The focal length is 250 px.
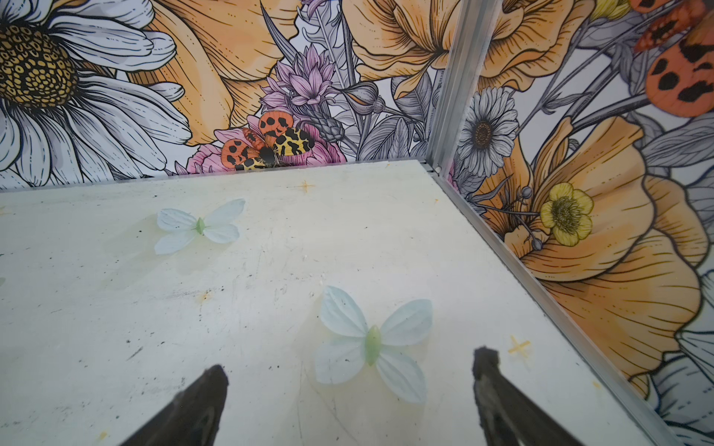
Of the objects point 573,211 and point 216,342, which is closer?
point 216,342

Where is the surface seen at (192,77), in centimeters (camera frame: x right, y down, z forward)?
(-21.3, -19.8, 33.6)

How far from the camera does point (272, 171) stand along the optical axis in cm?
39.8

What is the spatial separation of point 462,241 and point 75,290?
0.402 m

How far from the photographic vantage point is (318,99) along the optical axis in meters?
0.388

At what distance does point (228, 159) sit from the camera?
415 mm

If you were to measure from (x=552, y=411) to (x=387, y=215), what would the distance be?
0.751 feet

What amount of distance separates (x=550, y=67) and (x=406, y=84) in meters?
0.189

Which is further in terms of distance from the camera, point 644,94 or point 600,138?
point 600,138

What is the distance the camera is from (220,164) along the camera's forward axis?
41.8cm

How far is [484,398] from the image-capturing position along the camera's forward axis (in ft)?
0.266

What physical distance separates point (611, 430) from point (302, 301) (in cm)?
24.4

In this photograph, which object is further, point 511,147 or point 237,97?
point 237,97

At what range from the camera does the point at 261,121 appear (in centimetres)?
39.0

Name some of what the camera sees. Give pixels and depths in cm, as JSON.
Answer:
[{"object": "printed pale-blue butterfly", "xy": [372, 343], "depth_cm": 20.9}]

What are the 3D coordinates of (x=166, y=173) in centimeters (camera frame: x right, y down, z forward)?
(-30.1, -9.4, 40.7)

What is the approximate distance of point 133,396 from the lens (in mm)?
176

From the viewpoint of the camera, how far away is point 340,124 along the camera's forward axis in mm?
421
